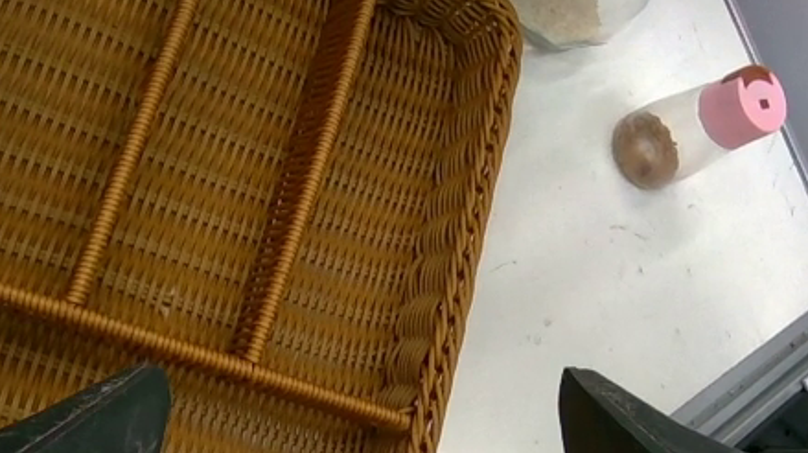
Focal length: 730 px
Question: How far should the jaws open to grab the pink-capped bottle near (680, 133)?
[a] 5.3 cm
[b] 2.9 cm
[c] 9.6 cm
[d] 17.5 cm
Answer: [a] 5.3 cm

Question: For this image, determine the depth of the pink-capped bottle near (680, 133).
[a] 50.3 cm
[b] 30.2 cm
Answer: [a] 50.3 cm

Question: What depth would a depth sensor at the camera report for the tray near (175, 118)?
[a] 39.8 cm
[b] 10.2 cm
[c] 20.1 cm
Answer: [a] 39.8 cm

